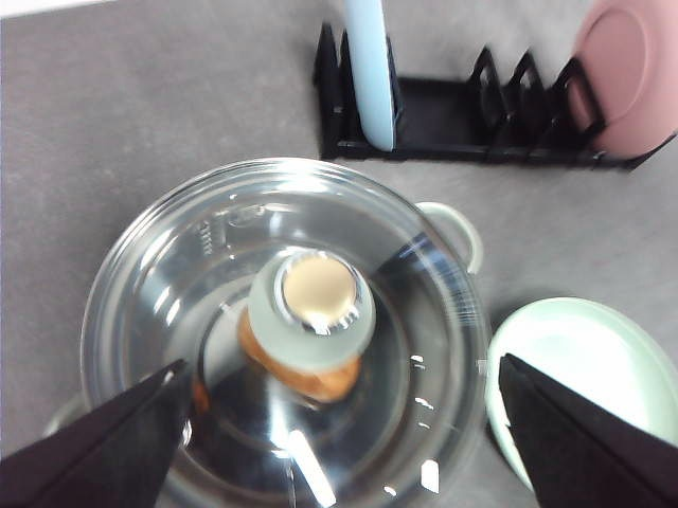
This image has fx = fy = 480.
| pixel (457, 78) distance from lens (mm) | 633 |
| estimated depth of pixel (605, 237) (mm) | 571 |
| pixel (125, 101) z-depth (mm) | 509 |
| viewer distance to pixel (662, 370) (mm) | 502 |
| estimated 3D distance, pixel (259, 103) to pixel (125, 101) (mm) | 138 |
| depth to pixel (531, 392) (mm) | 107 |
